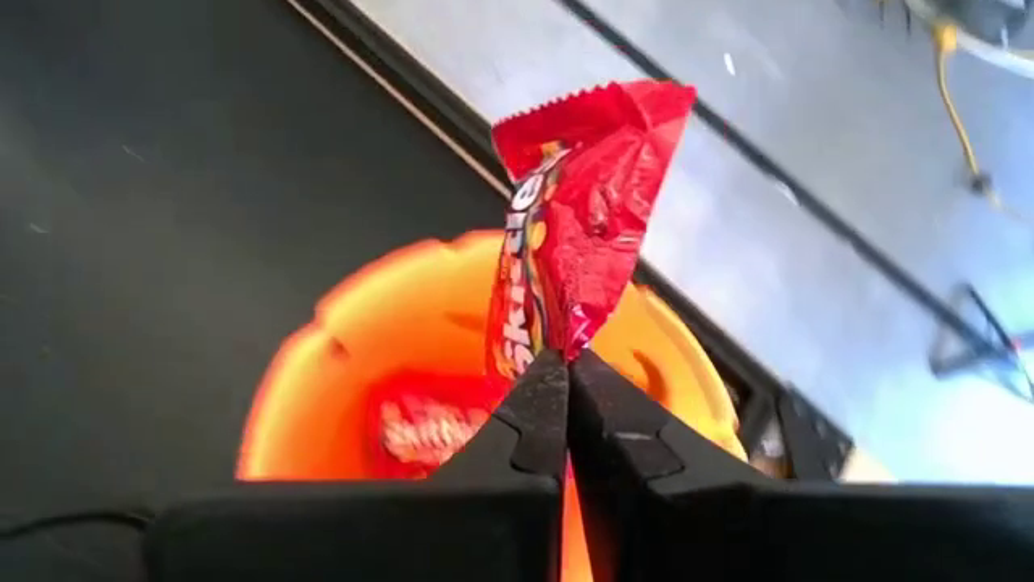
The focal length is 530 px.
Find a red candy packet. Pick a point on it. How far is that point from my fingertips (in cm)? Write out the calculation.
Where the fingertips would meet: at (564, 377), depth ≈ 10.9 cm
Red candy packet: at (587, 147), depth ≈ 11.5 cm
Ahead = object depth - fingertip depth = 11.5 - 10.9 = 0.6 cm
Right of the fingertips ≈ 0.6 cm
Down from the fingertips ≈ -4.9 cm
Total distance = √(ahead² + right² + down²) = √(0.6² + 0.6² + (-4.9)²) = 5.0 cm
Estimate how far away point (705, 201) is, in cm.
160.7
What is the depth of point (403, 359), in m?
0.199
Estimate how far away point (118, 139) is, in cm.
31.9
